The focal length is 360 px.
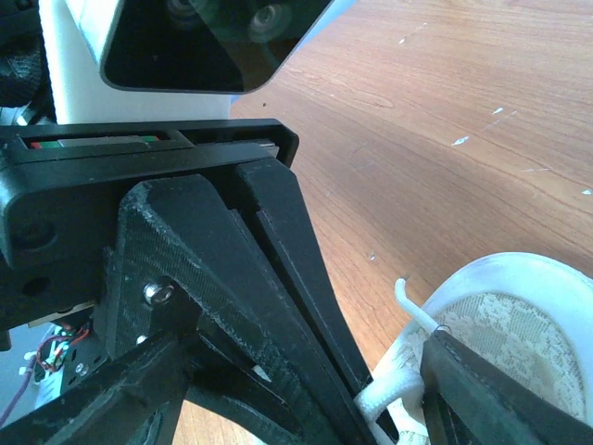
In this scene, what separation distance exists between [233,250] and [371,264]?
19.9 centimetres

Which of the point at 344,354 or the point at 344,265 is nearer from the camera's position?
the point at 344,354

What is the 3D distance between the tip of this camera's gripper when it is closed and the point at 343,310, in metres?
0.166

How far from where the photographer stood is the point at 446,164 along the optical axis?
0.287m

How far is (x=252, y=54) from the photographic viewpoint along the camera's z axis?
0.076 m

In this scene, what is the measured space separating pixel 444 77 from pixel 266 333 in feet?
1.178

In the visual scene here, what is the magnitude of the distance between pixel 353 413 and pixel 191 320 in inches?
2.04

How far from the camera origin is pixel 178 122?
10.6 centimetres

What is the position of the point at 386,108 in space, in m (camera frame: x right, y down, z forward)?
(0.093, -0.117, 0.374)

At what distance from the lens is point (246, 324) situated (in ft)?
0.250

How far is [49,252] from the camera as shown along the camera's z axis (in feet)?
0.248

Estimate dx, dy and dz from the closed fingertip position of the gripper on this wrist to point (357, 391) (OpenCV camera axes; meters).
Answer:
(0.013, 0.004, -0.014)

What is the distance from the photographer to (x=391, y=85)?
39.7 cm

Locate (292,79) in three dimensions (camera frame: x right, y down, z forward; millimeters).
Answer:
(-7, -218, 554)

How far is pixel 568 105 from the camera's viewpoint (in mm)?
259

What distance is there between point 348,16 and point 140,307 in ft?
2.065

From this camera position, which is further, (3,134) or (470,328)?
(470,328)

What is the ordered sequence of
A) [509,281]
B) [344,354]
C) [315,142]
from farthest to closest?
[315,142]
[509,281]
[344,354]

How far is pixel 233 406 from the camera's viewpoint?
0.299 ft

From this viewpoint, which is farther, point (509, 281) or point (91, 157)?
point (509, 281)

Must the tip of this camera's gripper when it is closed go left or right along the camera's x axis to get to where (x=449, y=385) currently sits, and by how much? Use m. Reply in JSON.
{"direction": "right", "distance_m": 0.031}

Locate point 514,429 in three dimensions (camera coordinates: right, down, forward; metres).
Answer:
(0.033, 0.031, 0.054)

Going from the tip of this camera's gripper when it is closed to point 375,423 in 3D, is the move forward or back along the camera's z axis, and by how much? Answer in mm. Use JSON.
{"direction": "back", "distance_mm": 17}

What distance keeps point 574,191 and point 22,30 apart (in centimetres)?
28.1

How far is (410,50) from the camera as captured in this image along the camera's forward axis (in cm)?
42.1

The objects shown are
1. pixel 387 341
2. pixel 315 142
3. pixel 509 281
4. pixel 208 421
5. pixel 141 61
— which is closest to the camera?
pixel 141 61

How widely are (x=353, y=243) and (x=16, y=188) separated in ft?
0.800
